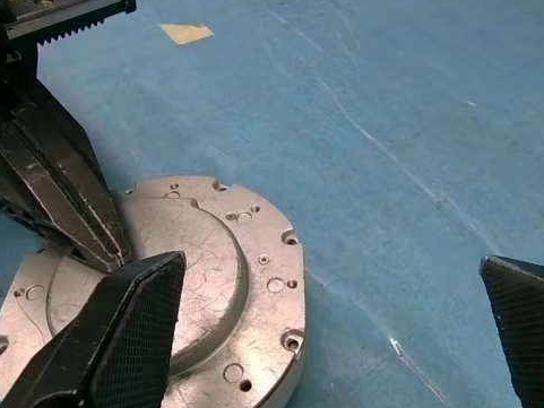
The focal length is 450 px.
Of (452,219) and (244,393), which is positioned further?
(452,219)

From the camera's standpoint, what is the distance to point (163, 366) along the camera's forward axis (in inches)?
3.37

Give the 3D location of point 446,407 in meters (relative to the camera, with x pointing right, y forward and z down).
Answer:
(0.061, 0.153, 0.072)

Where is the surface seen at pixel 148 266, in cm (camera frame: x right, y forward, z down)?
(-2.4, 8.6, 1.2)

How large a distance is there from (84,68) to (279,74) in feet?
0.402

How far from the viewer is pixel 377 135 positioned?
0.246 m

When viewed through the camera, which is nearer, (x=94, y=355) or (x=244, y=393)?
(x=94, y=355)

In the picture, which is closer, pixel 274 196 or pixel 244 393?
pixel 244 393

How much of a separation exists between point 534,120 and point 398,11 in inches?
5.43

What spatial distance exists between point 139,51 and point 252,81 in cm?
8.1

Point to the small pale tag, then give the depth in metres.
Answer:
(187,32), 0.313 metres

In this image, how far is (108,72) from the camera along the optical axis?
28.1 centimetres

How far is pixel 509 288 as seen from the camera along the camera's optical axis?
0.087 metres

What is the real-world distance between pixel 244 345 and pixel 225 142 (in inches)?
5.54

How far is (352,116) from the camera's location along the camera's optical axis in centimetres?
25.6

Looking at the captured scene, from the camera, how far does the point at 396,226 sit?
20.5 centimetres

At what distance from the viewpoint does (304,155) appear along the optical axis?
0.235 meters

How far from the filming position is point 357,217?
0.208 m
